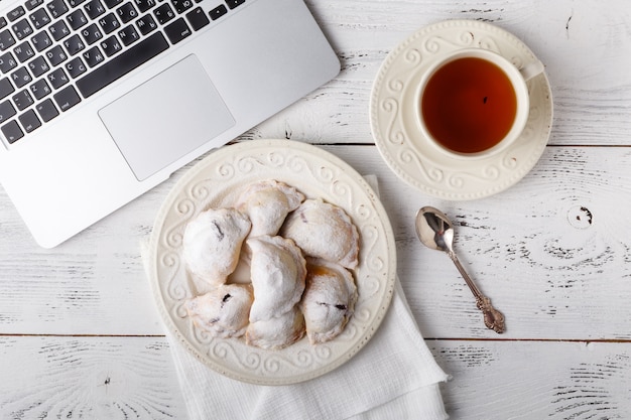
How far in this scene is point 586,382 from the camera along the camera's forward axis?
902 mm

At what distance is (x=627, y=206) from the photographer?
89cm

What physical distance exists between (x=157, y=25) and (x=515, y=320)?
66 cm

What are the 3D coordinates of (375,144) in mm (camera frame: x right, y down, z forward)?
(85, -93, 857)

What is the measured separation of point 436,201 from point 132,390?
526mm

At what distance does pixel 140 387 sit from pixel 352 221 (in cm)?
40

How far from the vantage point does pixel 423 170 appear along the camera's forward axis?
0.80 meters

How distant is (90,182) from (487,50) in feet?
1.79

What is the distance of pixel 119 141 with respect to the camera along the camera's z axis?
816 mm

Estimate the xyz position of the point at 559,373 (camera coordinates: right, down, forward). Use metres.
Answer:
(0.37, 0.24, 0.90)

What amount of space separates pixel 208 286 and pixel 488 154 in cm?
41

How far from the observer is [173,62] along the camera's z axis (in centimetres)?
81

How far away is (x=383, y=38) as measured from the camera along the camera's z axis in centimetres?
87

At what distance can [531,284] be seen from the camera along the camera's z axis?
0.90 m

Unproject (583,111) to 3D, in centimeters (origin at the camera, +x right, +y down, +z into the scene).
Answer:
(39, -14, 88)

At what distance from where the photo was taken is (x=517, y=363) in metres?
0.90

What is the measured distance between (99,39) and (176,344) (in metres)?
0.43

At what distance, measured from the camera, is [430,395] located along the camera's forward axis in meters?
0.86
